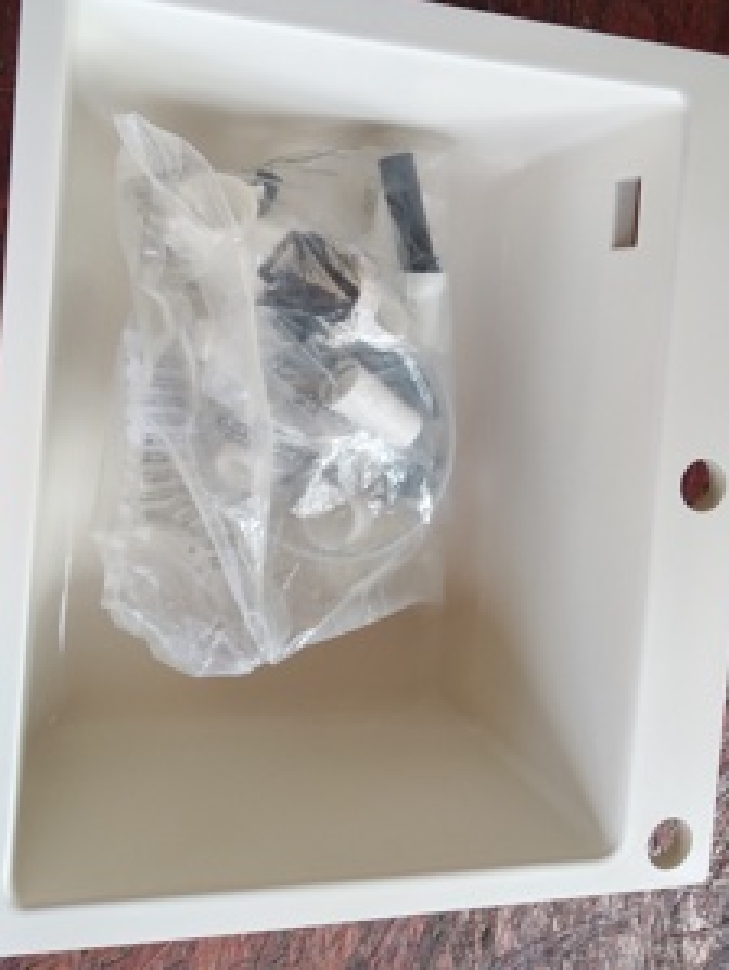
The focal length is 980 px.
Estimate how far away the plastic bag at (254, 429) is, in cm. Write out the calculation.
Endpoints: (264, 167), (240, 676)
True size: about 38.3 cm
Apparent size = sqrt((264 - 240)^2 + (676 - 167)^2) = 510 px
Distance = focal length * true size / apparent size = 980 * 38.3 / 510 = 73.6 cm
